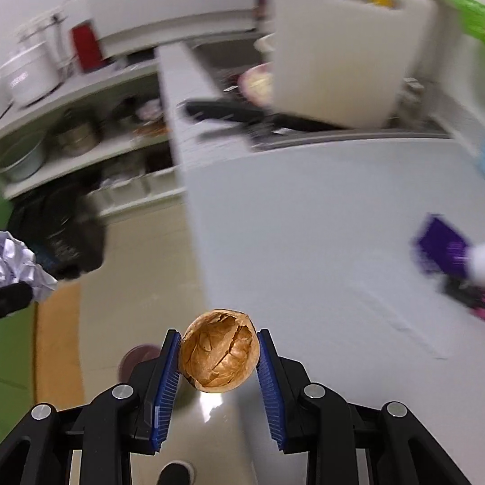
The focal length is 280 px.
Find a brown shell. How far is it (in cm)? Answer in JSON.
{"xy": [220, 353], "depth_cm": 11.2}
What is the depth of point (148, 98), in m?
1.015
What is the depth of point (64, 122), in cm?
101.8
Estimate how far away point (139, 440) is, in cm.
6.1
